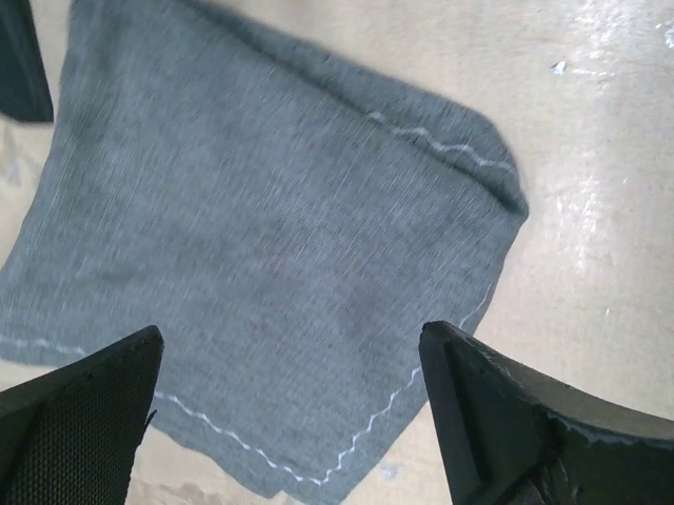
How far away from the viewer does point (492, 75) sit?
About 20.5 centimeters.

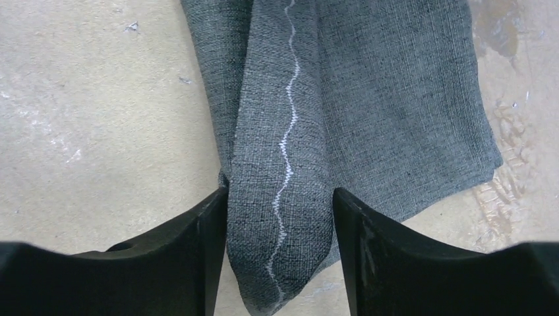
How far away from the viewer does point (408, 214) sit?
About 18.5 centimeters.

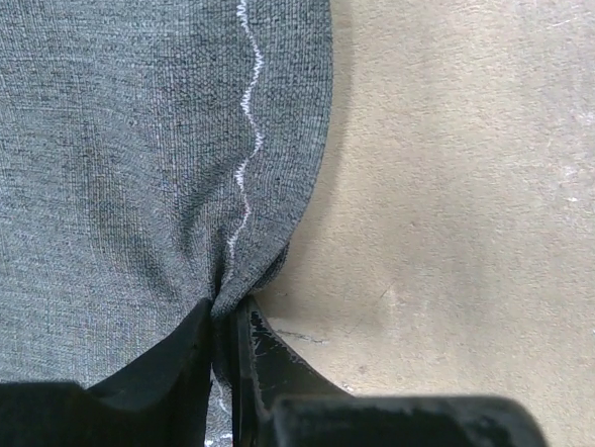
How far away from the viewer does point (401, 65) sit?
About 12.1 centimeters.

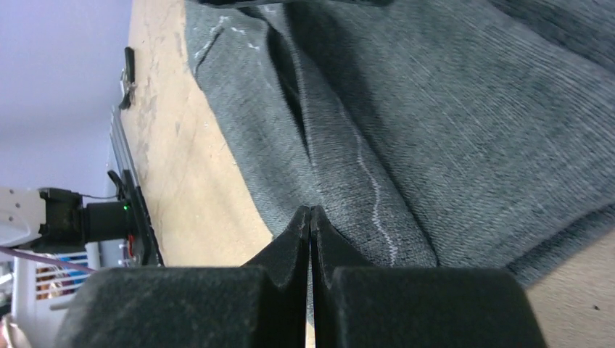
How far away from the viewer does point (60, 119) sit?
About 63.6 centimeters.

